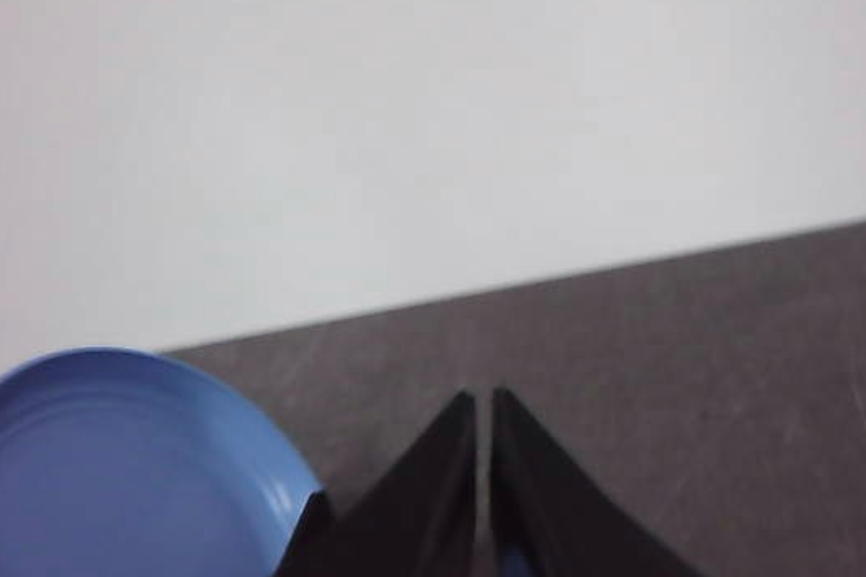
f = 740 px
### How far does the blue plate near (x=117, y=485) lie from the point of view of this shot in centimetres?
Approximately 33.6 centimetres

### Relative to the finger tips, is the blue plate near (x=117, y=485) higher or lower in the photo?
Lower

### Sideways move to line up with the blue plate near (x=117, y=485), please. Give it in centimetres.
16.4 centimetres to the left

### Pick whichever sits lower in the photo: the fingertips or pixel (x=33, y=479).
Pixel (x=33, y=479)

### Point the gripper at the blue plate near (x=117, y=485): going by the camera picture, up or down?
Down

